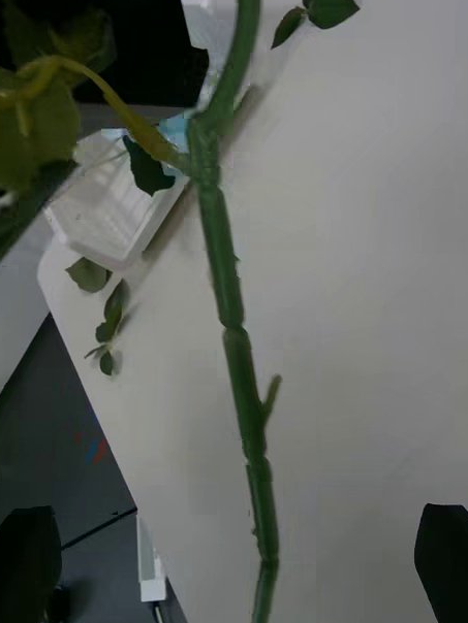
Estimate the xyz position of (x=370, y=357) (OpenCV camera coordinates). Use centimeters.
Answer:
(11.5, 3.9, 34.2)

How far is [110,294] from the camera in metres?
0.67

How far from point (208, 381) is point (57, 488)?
6.586ft

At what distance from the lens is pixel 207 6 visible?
0.50 m

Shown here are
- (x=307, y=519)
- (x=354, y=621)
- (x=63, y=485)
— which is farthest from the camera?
(x=63, y=485)

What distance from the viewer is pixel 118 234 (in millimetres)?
678

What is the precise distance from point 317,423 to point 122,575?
1.64 m

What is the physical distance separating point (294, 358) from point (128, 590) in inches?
63.52

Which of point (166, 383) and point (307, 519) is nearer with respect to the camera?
point (307, 519)

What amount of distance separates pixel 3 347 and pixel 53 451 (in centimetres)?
74.2

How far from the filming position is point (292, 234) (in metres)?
0.44

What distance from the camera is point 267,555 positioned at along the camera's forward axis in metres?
0.35

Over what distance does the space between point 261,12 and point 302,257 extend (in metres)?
0.45

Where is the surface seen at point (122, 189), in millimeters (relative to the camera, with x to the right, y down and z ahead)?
(-202, -222, 735)

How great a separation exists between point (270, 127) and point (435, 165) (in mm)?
240

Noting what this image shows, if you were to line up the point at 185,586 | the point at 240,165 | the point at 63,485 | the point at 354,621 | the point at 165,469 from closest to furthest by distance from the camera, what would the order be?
1. the point at 354,621
2. the point at 185,586
3. the point at 165,469
4. the point at 240,165
5. the point at 63,485

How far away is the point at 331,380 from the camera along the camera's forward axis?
1.180 ft

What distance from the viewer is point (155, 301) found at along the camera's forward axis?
22.68 inches

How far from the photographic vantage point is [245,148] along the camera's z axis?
1.798ft

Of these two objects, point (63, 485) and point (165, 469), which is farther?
point (63, 485)

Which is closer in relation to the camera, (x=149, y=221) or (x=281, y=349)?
(x=281, y=349)

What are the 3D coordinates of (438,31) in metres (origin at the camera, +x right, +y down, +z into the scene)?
(0.200, -0.274, 0.400)

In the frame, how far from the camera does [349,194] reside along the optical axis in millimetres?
409
